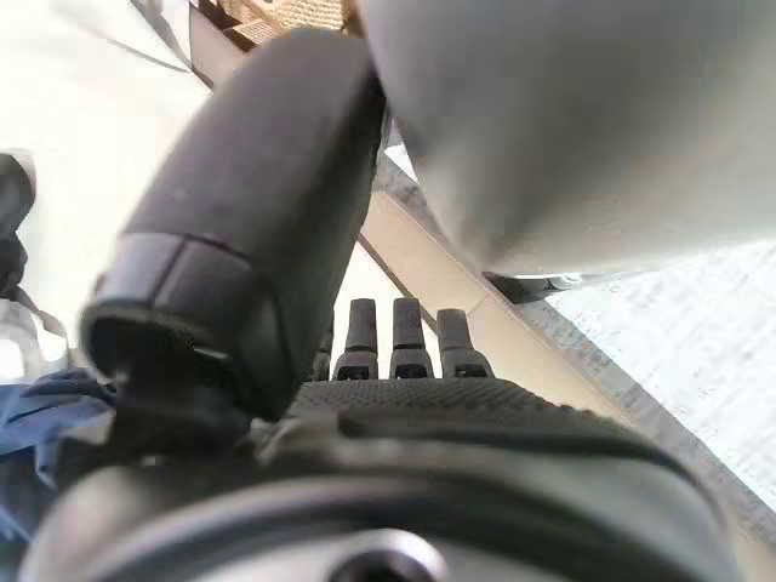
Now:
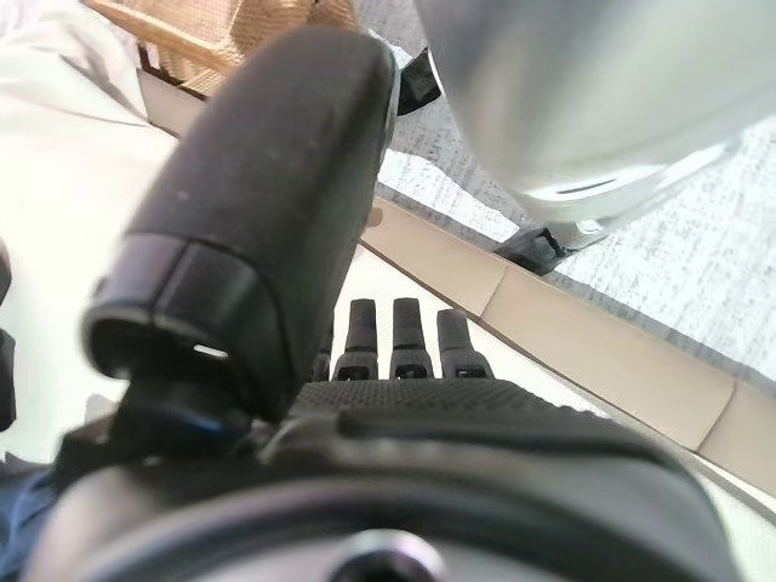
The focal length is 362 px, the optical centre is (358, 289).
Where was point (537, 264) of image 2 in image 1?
[526, 291]
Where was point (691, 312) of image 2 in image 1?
[662, 372]
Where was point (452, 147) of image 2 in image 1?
hidden
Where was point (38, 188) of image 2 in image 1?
[73, 122]
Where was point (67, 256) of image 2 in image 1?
[87, 196]
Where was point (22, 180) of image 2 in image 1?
[60, 110]
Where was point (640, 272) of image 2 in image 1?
[624, 322]
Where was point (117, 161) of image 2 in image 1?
[150, 107]
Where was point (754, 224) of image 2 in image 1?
[750, 307]
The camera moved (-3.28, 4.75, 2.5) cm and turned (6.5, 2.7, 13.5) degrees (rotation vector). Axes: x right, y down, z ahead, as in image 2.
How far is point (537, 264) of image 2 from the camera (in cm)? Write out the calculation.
Same point in image 1: (526, 291)
Lens distortion: small
Without the rotation = (526, 291) rotated by (-6.5, -2.7, -13.5) degrees = (507, 295)
Disparity in y = 295 - 264 = 31 px
Pixels from centre = 295 - 289 = 6 px
Depth = (focal length * move down - pixels from centre * move ahead) / disparity = (362 * 4.75 - 6 * 2.5) / 31 = (1719.5 - 15) / 31 = 1704.5 / 31 = 55.0 cm
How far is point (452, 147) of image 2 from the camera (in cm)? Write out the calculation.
Same point in image 1: hidden, so can't triangulate
Depth: about 60.4 cm
